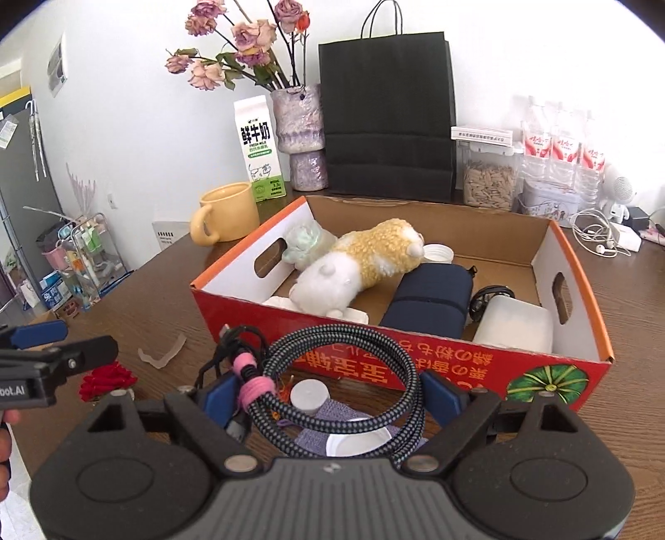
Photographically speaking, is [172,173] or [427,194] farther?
[172,173]

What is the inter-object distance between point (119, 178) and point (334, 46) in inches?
49.05

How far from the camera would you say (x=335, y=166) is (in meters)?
0.593

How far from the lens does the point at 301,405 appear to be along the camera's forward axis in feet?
0.715

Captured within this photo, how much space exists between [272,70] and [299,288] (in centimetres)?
50.6

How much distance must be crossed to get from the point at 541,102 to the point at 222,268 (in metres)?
0.610

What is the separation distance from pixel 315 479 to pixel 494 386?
170 mm

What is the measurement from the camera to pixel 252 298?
314 mm

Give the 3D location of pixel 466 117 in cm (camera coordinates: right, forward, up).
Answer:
(27.0, 50.3, 36.9)

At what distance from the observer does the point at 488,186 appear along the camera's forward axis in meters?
0.468

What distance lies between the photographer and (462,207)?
0.336 metres

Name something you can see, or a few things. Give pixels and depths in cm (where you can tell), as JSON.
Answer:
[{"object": "yellow-and-white plush toy", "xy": [358, 266], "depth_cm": 28.8}, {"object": "white container", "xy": [515, 324], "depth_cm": 21.0}, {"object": "navy pouch", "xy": [432, 299], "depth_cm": 25.2}, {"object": "red cardboard box", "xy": [457, 361], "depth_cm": 17.8}, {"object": "coiled braided cable", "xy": [345, 362]}, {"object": "purple cloth", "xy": [335, 409], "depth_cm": 21.5}]

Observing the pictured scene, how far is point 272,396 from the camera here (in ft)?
0.361

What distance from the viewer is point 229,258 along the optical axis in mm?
285

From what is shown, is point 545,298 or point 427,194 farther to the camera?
point 427,194

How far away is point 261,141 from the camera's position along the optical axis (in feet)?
1.869

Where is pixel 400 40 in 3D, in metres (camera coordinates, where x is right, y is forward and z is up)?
(0.117, 0.386, 0.450)

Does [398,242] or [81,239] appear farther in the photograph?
[81,239]
